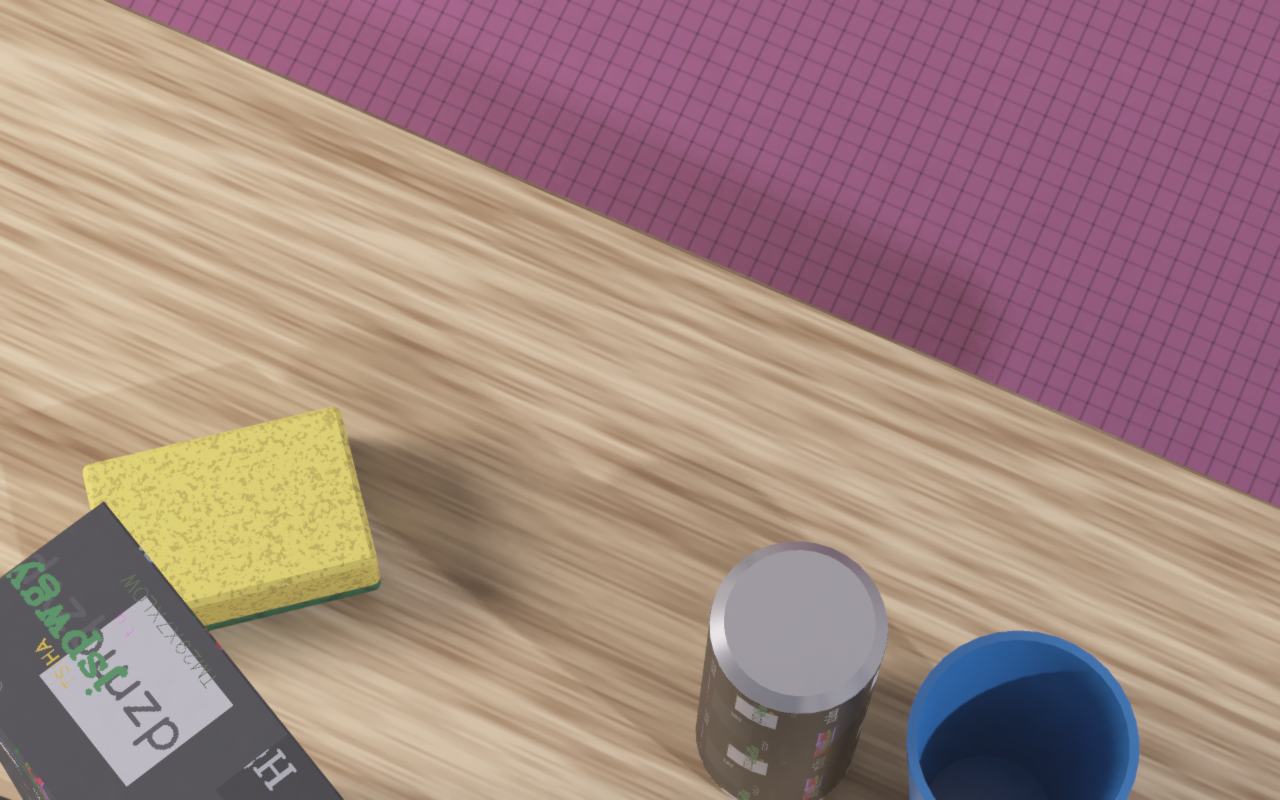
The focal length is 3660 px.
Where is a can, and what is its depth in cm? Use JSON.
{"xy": [788, 672], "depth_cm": 107.7}
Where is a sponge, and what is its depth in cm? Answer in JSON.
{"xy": [248, 517], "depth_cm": 119.7}
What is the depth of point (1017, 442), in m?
1.25
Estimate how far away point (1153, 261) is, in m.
2.13
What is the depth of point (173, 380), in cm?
124.7
